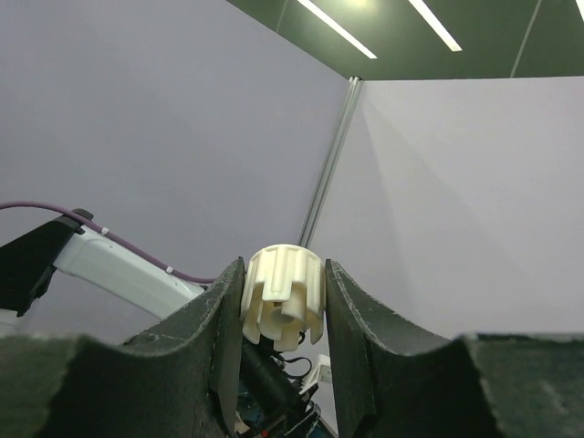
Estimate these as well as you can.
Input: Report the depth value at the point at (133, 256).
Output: Maybe 44.7 centimeters.
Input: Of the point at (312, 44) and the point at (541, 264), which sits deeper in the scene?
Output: Looks like the point at (312, 44).
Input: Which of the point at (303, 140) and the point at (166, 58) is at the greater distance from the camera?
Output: My answer is the point at (303, 140).
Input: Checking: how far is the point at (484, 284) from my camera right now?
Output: 72.2 centimeters, roughly.
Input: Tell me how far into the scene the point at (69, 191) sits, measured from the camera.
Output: 72.4 centimeters or so.
